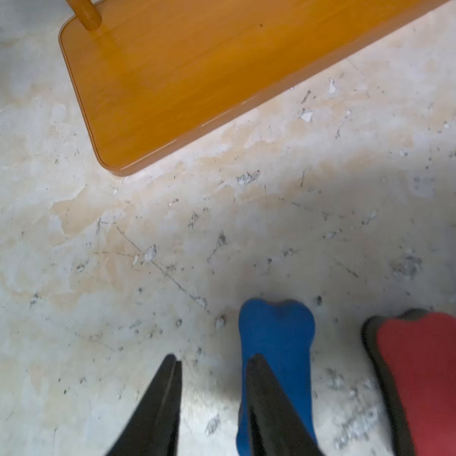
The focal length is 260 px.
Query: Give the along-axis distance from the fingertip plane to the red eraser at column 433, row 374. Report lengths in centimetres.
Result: 0.9 centimetres
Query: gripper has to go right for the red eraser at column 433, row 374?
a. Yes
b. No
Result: a. Yes
